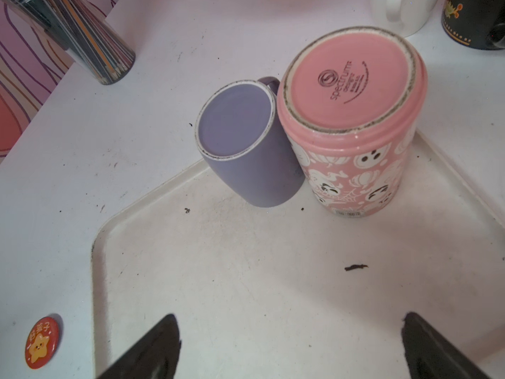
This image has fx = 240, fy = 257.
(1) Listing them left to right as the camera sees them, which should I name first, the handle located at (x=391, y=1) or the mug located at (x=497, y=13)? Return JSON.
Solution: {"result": "the handle"}
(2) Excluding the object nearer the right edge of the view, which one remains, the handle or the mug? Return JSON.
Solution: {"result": "the handle"}
